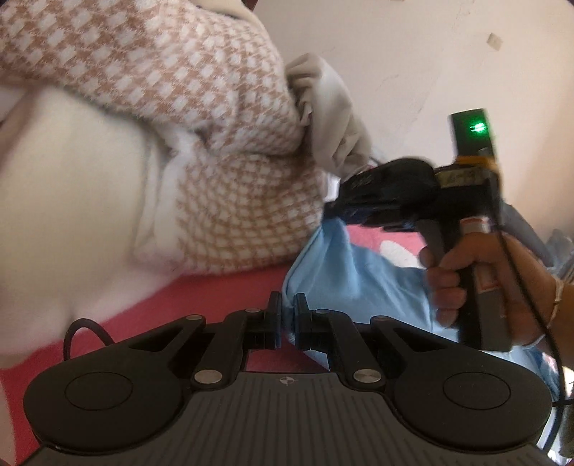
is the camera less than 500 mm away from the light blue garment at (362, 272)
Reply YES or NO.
YES.

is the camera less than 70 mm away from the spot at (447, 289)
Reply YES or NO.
NO.

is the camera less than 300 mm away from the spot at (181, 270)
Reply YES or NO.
YES.

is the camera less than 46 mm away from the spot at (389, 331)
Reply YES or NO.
NO.

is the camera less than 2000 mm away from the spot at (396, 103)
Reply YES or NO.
YES.

